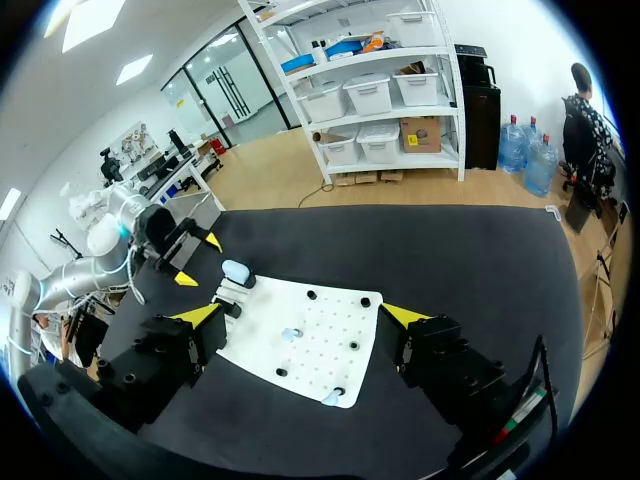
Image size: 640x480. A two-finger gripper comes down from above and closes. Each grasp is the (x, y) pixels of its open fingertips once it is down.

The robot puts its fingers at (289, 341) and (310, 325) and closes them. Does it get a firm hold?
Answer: No

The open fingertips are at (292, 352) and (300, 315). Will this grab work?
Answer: Yes

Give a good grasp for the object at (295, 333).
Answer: [[291, 352], [299, 315]]

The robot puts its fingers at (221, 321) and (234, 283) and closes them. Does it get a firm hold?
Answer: No

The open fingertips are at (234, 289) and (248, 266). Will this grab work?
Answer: Yes

